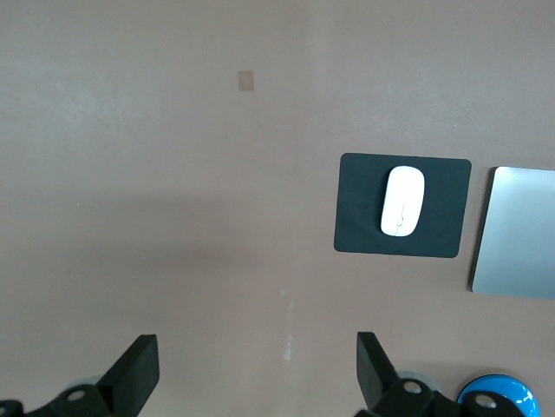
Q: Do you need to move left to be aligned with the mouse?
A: nope
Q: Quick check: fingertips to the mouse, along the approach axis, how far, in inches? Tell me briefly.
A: About 14.3 in along the axis.
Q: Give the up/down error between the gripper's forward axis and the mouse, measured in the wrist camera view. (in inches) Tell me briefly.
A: 1.9 in up.
